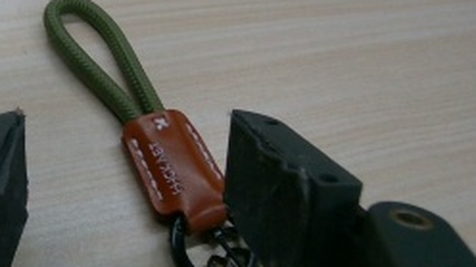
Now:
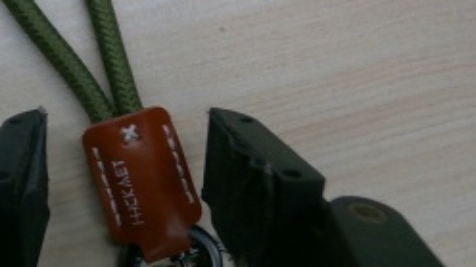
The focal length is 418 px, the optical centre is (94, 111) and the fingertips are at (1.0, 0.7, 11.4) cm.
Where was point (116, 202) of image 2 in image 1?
[156, 180]
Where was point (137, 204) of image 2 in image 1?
[174, 175]
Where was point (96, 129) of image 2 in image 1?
[133, 124]
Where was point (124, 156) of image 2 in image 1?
[158, 140]
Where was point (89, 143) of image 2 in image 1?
[128, 137]
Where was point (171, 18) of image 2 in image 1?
[190, 68]
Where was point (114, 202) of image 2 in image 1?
[154, 181]
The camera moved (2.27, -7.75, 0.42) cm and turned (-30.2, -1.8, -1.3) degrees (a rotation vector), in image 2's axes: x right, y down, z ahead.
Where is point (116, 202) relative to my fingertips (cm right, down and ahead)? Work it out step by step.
Same point in image 1: (156, 180)
Lens distortion: small
With the camera's turn undone = (156, 180) rotated by (30.2, 1.8, 1.3) degrees = (175, -47)
Parallax in y = -47 - 202 = -249 px
Pixels from centre = -47 - 111 = -158 px
Depth = (focal length * move down - pixels from centre * move ahead) / parallax = (418 * (-7.75) - (-158) * 0.42) / (-249) = (-3239.5 - (-66.36)) / (-249) = -3173.14 / (-249) = 12.7 cm
Right of the camera = (x - centre x) * depth / focal length = (116 - 94) * 12.7 / 418 = 0.7 cm
Down from the camera = (y - centre y) * depth / focal length = (202 - 111) * 12.7 / 418 = 2.8 cm
Offset = (right, down, depth) - fingertips = (0.7, 2.8, 12.7) - (1.0, 0.7, 11.4) = (-0.3, 2.1, 1.3) cm
Between the fingers? no
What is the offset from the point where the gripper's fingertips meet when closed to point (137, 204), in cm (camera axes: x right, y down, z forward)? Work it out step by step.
Same point in image 1: (174, 175)
Lens distortion: small
With the camera's turn undone = (174, 175) rotated by (30.2, 1.8, 1.3) degrees = (194, -52)
Parallax in y = -52 - 204 = -256 px
Pixels from centre = -52 - 111 = -163 px
Depth = (focal length * move down - pixels from centre * move ahead) / parallax = (418 * (-7.75) - (-163) * 0.42) / (-256) = (-3239.5 - (-68.46)) / (-256) = -3171.04 / (-256) = 12.4 cm
Right of the camera = (x - centre x) * depth / focal length = (137 - 94) * 12.4 / 418 = 1.3 cm
Down from the camera = (y - centre y) * depth / focal length = (204 - 111) * 12.4 / 418 = 2.8 cm
Offset = (right, down, depth) - fingertips = (1.3, 2.8, 12.4) - (1.0, 0.7, 11.4) = (0.3, 2.1, 1.0) cm
Between the fingers? no
